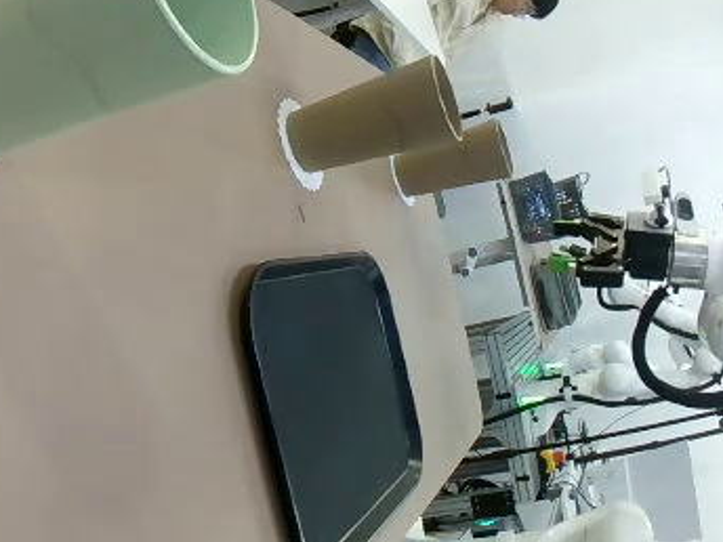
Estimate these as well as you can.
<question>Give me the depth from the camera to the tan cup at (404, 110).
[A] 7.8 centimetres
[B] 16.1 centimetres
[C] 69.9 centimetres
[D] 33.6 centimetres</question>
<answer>C</answer>
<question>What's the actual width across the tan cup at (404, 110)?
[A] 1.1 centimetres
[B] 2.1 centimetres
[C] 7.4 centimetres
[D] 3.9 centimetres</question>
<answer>C</answer>
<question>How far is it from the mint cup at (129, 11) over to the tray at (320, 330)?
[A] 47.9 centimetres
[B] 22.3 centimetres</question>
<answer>A</answer>
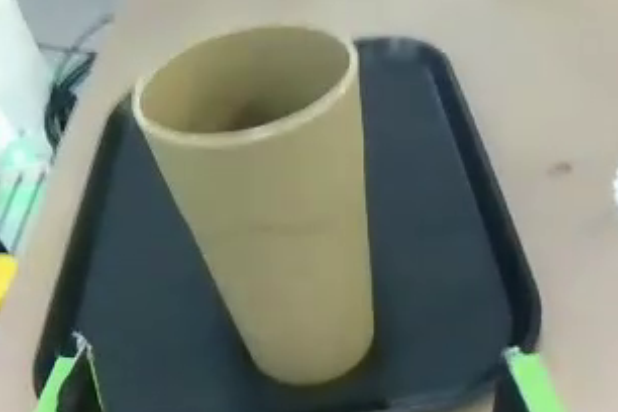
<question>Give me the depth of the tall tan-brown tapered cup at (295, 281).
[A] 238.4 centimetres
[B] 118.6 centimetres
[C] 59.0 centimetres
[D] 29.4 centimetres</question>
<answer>D</answer>
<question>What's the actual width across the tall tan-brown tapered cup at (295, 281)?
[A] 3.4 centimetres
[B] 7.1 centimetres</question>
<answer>B</answer>
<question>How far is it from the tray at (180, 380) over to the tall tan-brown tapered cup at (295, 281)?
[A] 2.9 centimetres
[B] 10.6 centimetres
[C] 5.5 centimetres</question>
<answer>B</answer>
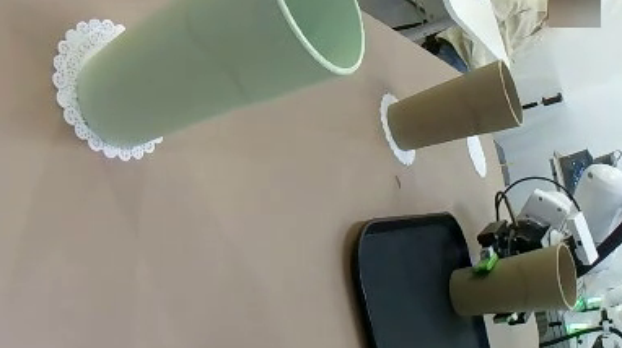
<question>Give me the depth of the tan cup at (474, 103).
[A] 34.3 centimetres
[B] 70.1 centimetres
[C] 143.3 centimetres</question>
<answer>B</answer>
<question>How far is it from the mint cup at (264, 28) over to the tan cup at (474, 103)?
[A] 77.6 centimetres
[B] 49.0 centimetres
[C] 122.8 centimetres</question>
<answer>B</answer>
